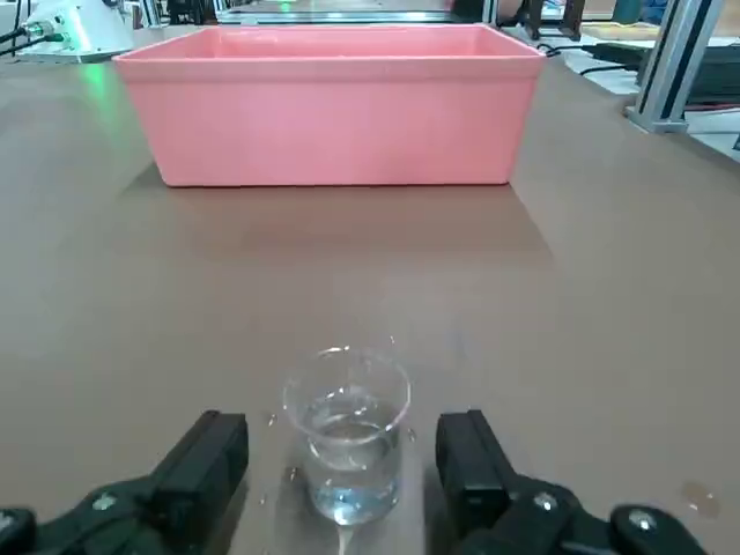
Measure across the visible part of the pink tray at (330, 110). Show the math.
Physical size ≈ 30.0 cm
Edge pixels: (136, 106), (530, 103)
Size in the image = √((530 - 136)² + (106 - 103)²) = 394 px
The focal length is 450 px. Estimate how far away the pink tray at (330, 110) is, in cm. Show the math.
Distance = focal length × physical size / size in the image = 450 × 30.0 / 394 = 34.3 cm
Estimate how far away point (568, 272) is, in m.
0.278
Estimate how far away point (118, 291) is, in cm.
26.2
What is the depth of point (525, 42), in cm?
119.8
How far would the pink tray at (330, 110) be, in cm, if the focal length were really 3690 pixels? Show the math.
Distance = focal length × physical size / size in the image = 3690 × 30.0 / 394 = 281.0 cm
